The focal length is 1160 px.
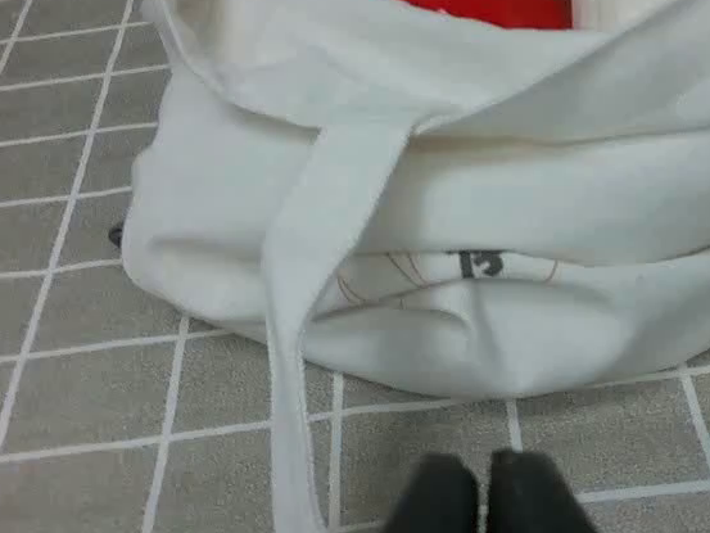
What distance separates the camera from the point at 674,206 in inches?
10.91

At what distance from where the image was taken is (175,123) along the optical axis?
32.8 cm

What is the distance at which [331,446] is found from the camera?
309mm

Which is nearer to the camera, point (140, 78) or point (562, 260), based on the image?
point (562, 260)

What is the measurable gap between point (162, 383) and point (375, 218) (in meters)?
0.099

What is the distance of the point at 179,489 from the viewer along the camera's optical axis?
1.032ft

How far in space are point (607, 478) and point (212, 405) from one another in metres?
0.115

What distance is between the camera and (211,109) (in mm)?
317

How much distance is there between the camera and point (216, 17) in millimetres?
334

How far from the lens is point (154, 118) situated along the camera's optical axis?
0.452 meters

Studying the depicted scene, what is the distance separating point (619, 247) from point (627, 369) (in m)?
0.037

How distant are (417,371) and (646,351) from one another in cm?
5.9

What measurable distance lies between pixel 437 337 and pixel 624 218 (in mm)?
55

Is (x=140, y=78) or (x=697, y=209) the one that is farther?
(x=140, y=78)

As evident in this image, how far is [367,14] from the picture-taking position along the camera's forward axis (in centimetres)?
29.9

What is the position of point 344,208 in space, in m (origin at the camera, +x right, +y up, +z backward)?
(-0.002, 0.014, -0.271)

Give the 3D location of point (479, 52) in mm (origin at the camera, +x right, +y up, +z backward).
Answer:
(30, 52, -278)

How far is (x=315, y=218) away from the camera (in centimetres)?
27.3

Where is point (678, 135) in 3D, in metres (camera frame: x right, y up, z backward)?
(0.079, 0.032, -0.277)

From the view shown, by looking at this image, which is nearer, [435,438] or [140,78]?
[435,438]

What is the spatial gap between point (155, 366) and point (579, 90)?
0.156m
